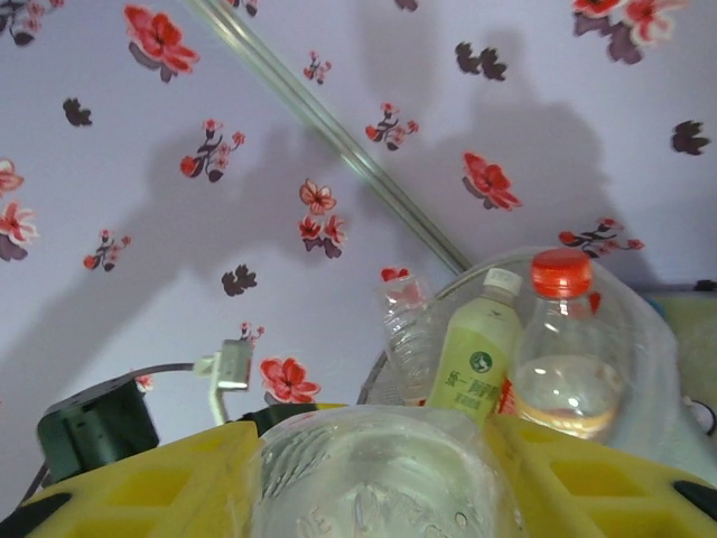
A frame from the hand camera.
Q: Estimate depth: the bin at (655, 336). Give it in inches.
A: 10.4
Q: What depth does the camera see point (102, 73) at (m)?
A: 0.621
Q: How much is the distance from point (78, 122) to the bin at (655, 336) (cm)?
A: 71.5
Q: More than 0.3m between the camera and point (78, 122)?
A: yes
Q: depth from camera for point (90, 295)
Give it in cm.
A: 60.8
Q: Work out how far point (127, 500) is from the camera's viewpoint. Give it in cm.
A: 6.9
